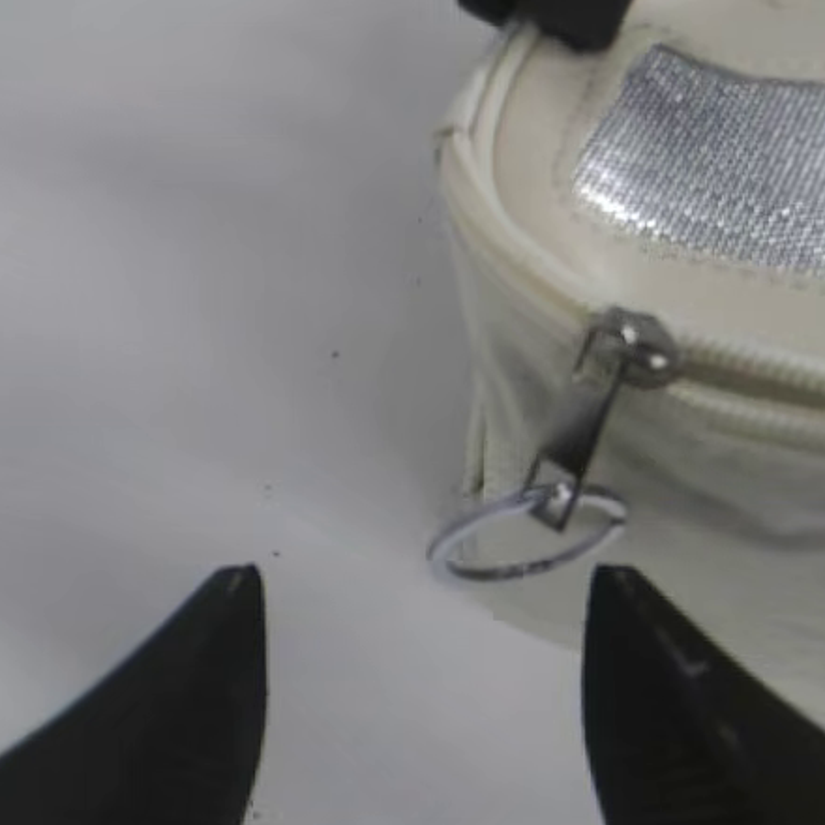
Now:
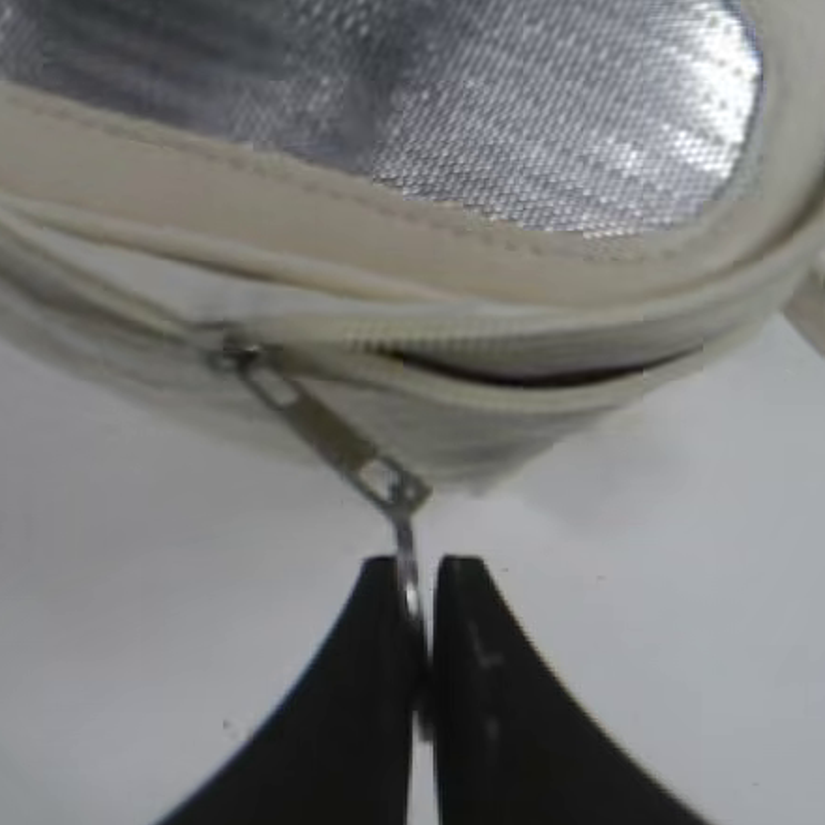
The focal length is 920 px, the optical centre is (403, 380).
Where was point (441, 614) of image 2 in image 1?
on the gripper
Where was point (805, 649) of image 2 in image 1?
out of view
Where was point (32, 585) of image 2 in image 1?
out of view
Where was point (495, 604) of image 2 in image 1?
on the gripper
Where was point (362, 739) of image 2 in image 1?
on the gripper
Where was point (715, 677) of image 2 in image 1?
out of view
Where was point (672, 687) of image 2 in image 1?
out of view
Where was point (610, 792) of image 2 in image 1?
on the gripper
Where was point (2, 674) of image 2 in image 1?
out of view
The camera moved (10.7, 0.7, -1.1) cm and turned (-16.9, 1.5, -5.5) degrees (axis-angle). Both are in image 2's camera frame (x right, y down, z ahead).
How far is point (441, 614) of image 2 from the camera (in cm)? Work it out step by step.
Match in image 1: it moves with the camera, so can't triangulate
Depth by eye ≈ 10.2 cm
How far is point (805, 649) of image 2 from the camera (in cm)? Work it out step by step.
Match in image 1: out of view, so can't triangulate
Depth by eye ≈ 23.9 cm
